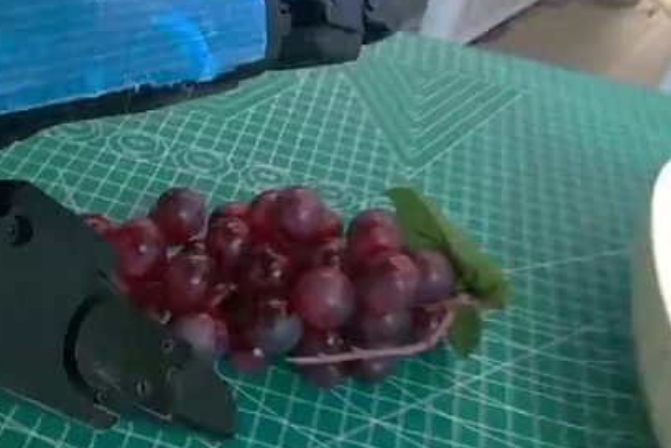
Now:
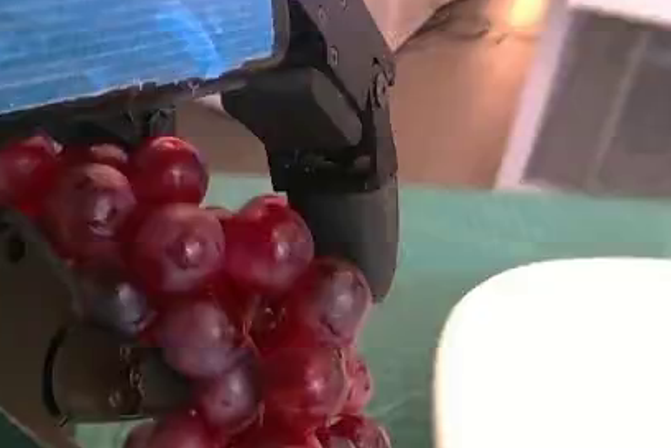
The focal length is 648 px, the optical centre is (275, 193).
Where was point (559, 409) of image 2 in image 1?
out of view
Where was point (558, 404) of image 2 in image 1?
out of view
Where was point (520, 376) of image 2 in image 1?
out of view
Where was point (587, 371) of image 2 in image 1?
out of view
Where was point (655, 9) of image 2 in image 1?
out of view
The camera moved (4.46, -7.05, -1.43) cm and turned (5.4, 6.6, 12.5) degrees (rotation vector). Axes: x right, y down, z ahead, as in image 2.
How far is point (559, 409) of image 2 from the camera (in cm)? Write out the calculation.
In image 1: out of view, so can't triangulate
Depth by eye ≈ 31.1 cm
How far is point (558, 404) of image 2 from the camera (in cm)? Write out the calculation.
In image 1: out of view, so can't triangulate
Depth by eye ≈ 31.2 cm
